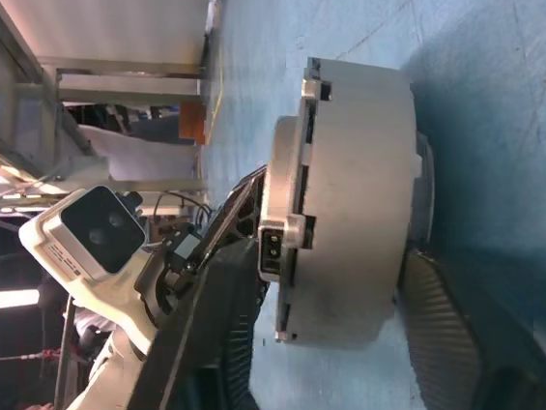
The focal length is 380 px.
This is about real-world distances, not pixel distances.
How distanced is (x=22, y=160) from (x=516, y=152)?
0.987 meters

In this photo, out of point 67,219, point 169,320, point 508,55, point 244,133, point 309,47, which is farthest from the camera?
point 244,133

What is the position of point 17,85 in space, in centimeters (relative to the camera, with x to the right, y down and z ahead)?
(-56.7, -26.6, 85.5)

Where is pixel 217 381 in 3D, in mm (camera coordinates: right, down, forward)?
(-9, 29, 62)

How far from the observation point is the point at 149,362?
6.5cm

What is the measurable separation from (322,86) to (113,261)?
14.5 cm

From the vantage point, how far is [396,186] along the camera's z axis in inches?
3.53

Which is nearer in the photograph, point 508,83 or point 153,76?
point 508,83

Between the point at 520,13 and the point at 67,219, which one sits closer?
the point at 520,13

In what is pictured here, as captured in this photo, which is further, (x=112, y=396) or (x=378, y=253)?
(x=112, y=396)

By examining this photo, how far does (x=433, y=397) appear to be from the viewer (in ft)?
0.248

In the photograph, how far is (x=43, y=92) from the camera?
94.1 centimetres

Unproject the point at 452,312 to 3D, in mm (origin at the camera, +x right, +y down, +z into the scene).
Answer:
(33, 20, 69)

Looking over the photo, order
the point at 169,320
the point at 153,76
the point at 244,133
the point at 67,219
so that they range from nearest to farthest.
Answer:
the point at 169,320
the point at 67,219
the point at 244,133
the point at 153,76

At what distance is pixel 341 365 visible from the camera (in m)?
0.195

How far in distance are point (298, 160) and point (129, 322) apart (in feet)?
0.467

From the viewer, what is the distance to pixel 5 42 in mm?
806

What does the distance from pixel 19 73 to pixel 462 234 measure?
1.027 metres

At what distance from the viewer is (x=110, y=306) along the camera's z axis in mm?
189

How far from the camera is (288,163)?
10.1 centimetres

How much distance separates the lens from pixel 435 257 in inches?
3.26

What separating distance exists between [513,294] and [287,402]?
26.4cm

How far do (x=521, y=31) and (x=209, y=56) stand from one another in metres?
0.912
